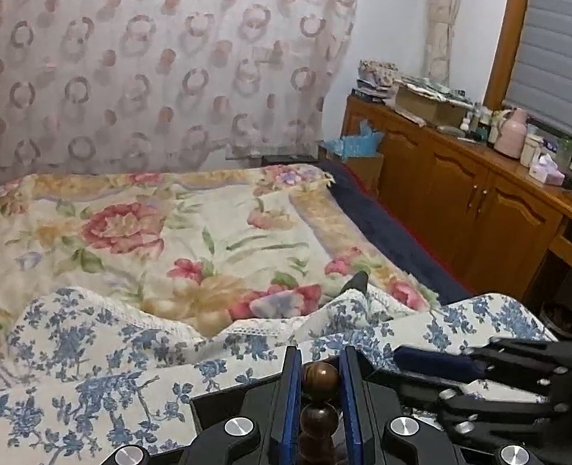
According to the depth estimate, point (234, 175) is 4.4 ft from the camera.
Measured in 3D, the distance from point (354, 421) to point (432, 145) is 5.6 ft.
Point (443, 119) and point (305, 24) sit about 3.1 ft from each other.
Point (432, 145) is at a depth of 5.2 ft.
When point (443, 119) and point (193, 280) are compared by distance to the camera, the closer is point (193, 280).
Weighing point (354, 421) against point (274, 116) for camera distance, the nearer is point (354, 421).
